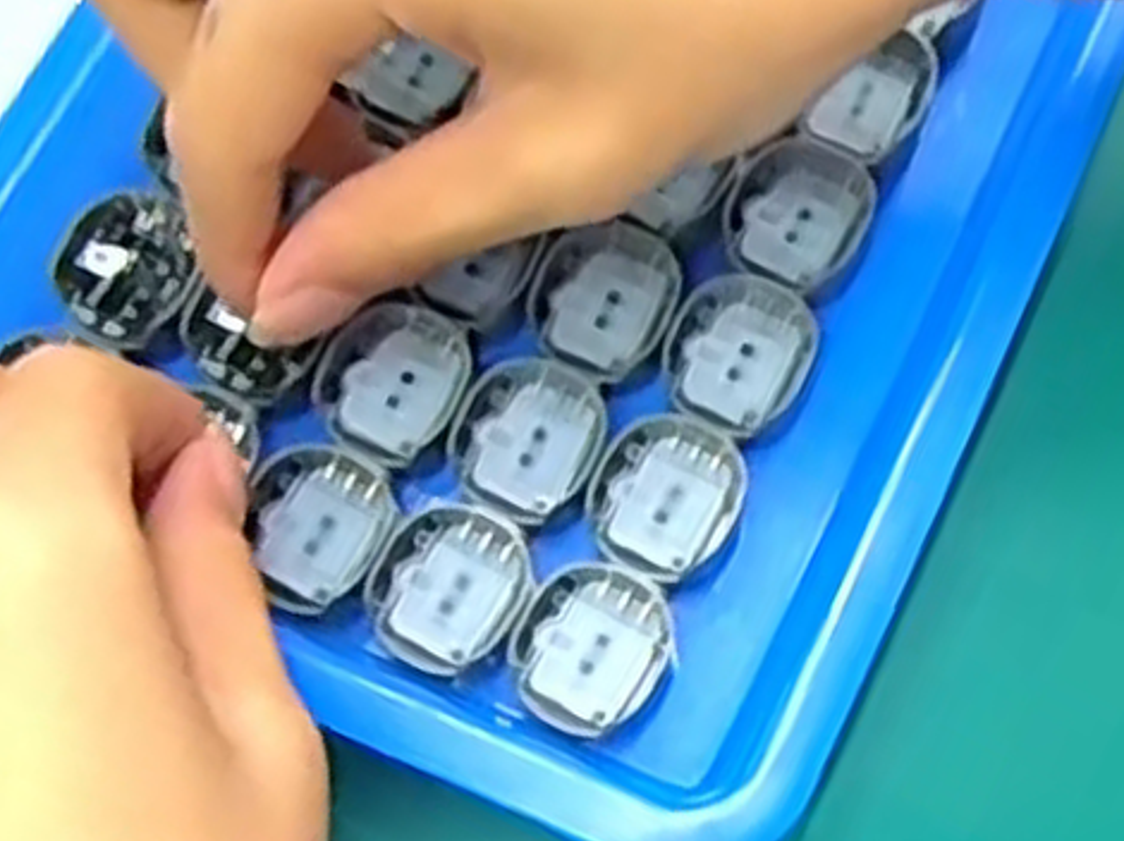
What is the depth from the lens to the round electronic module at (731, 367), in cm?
28.2
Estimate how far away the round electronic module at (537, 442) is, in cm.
27.6
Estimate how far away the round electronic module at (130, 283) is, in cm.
28.1
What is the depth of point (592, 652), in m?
0.265
